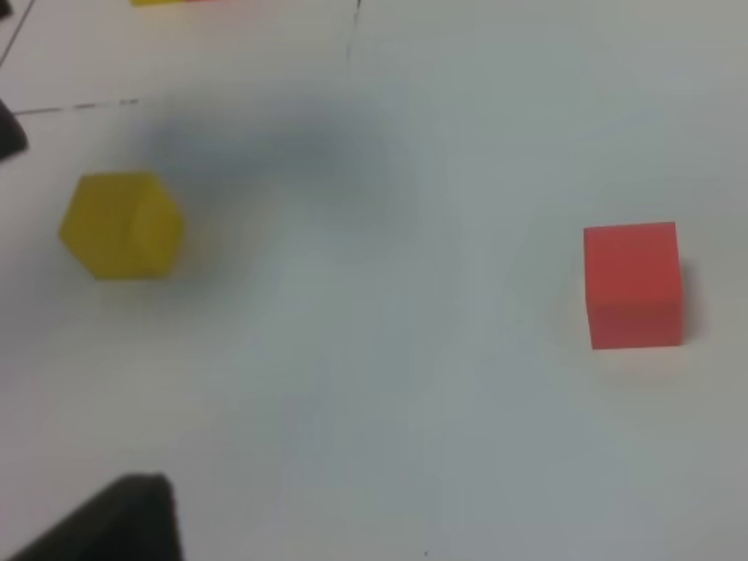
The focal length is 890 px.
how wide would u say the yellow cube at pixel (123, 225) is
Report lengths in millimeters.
roughly 54 mm
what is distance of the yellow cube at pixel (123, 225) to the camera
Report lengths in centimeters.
Somewhere near 39.6 cm.
